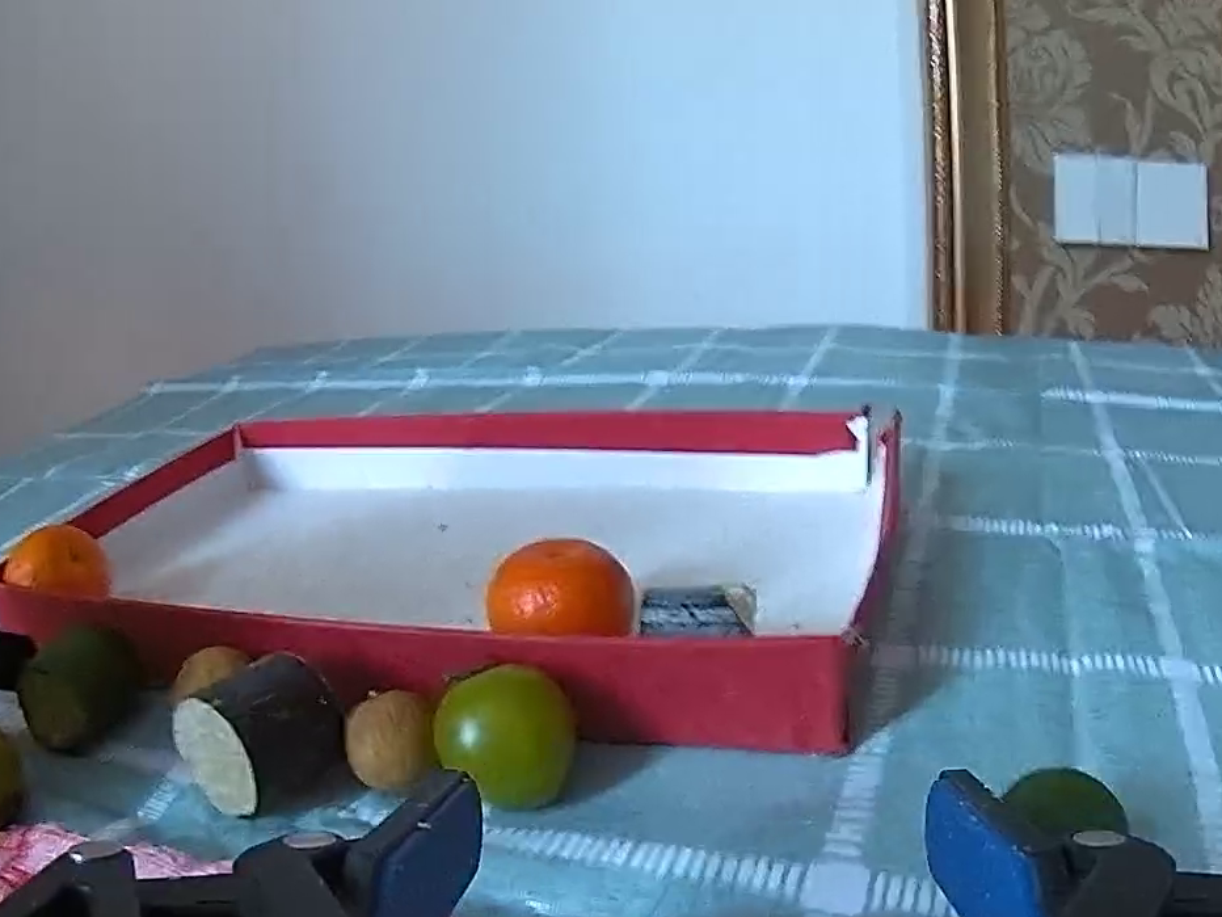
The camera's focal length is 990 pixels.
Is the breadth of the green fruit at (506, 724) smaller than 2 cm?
No
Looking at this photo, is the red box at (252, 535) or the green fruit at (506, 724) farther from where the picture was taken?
The red box sits farther back.
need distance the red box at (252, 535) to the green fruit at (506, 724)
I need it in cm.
Looks like 23.8 cm.
